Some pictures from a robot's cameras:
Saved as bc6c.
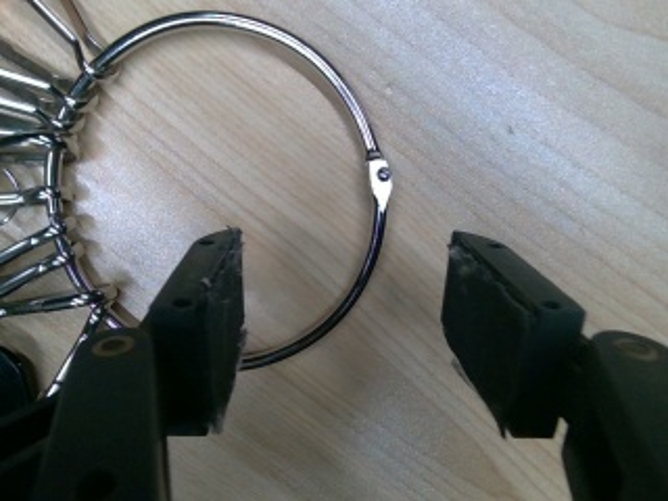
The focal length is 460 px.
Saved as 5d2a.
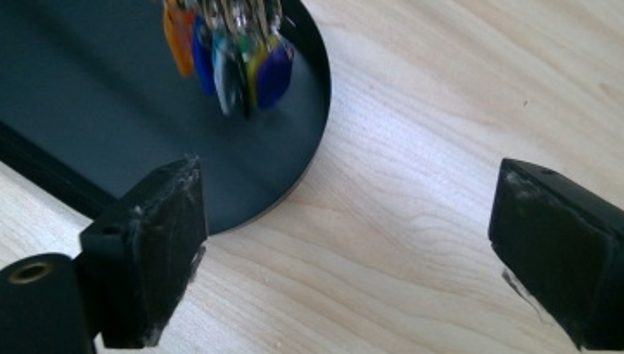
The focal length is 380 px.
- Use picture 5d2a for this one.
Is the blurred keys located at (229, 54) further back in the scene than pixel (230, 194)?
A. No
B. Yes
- A
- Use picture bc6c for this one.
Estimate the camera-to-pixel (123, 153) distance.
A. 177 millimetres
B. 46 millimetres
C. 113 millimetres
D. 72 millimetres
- C
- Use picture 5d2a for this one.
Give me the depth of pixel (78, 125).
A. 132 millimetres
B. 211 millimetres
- B
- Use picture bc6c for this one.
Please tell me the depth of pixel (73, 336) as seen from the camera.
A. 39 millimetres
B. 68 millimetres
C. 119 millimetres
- C
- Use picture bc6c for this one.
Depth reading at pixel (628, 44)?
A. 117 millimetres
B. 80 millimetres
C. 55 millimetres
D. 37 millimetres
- A
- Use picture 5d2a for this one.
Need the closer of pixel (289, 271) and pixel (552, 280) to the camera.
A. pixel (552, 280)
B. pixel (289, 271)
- A
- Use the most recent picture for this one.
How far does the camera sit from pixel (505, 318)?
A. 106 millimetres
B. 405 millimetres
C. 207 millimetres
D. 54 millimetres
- C
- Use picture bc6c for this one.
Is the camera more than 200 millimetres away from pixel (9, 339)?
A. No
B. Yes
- A
